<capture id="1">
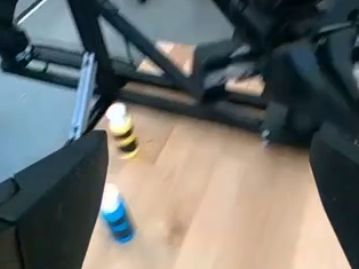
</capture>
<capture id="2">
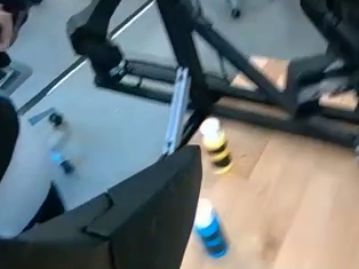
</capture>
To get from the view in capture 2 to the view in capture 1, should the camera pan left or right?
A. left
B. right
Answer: B
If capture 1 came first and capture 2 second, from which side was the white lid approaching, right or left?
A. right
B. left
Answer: B
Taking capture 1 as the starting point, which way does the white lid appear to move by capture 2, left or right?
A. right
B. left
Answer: A
